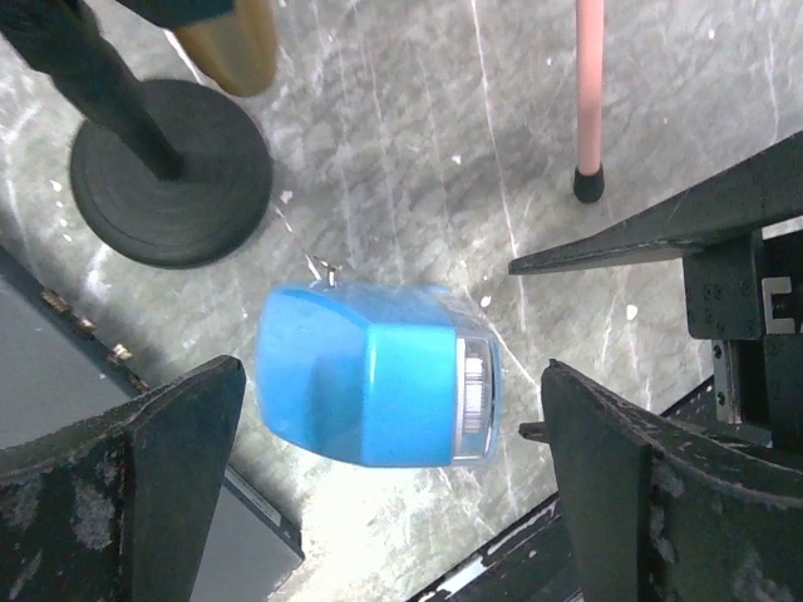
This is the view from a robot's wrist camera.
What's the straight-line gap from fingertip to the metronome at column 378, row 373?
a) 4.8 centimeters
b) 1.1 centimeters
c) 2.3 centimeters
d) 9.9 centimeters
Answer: b)
